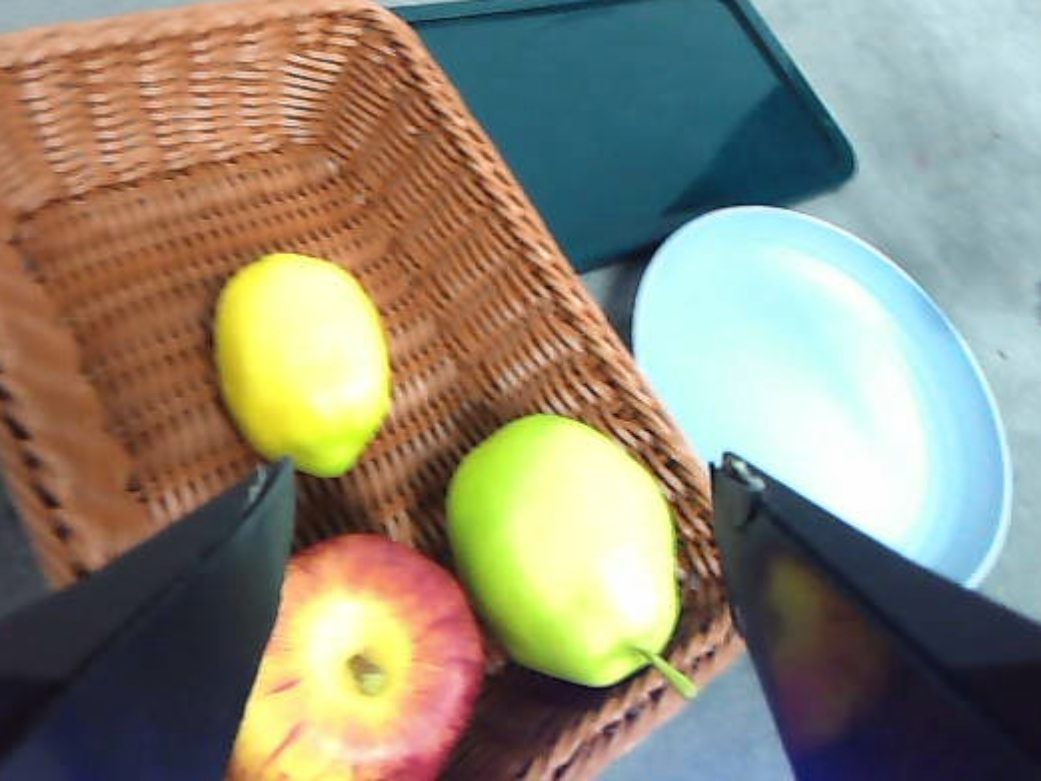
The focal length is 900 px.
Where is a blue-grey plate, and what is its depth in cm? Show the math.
Position in the image: (796, 352)
Edge pixels: (641, 280), (1007, 458)
Size in the image = sqrt((1007 - 641)^2 + (458 - 280)^2) = 407 px
Actual size ≈ 19.9 cm
Distance = focal length * actual size / size in the image = 900 * 19.9 / 407 = 44.0 cm
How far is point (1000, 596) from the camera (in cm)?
43.0
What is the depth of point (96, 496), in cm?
26.2
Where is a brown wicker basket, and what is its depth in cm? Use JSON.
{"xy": [80, 172], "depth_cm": 34.3}
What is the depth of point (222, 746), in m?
0.07
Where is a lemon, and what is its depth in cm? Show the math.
Position in the image: (302, 352)
Edge pixels: (301, 256), (301, 470)
Size in the image = 470 - 256 = 214 px
Actual size ≈ 7.2 cm
Distance = focal length * actual size / size in the image = 900 * 7.2 / 214 = 30.3 cm
